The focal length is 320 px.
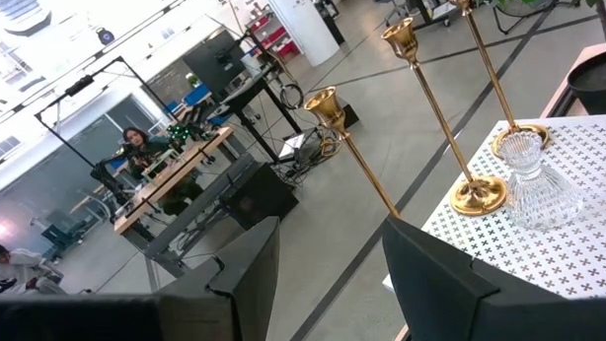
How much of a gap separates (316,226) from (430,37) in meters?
3.045

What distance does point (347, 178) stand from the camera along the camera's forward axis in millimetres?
2704

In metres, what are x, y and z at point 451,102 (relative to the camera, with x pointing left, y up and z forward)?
(-1.219, 0.562, 2.615)

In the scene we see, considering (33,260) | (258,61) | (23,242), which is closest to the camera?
(258,61)

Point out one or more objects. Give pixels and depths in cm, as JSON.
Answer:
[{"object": "white perforated metal shelf", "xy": [568, 255], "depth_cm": 29.3}]

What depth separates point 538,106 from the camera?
1.980 meters

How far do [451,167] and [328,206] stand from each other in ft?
3.185

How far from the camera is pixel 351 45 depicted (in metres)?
5.661

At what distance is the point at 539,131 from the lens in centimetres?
42.7

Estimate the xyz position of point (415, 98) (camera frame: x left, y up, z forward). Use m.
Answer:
(-1.066, 0.689, 3.039)

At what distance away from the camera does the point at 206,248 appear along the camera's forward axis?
124.71 inches

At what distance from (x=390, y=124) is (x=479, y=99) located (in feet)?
2.512

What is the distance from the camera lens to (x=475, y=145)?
2052mm

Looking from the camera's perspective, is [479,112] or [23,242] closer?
[479,112]

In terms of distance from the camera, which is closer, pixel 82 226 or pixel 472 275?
pixel 472 275

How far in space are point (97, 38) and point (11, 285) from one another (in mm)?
3449

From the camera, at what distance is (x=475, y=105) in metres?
2.382

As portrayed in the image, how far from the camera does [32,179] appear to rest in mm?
4664
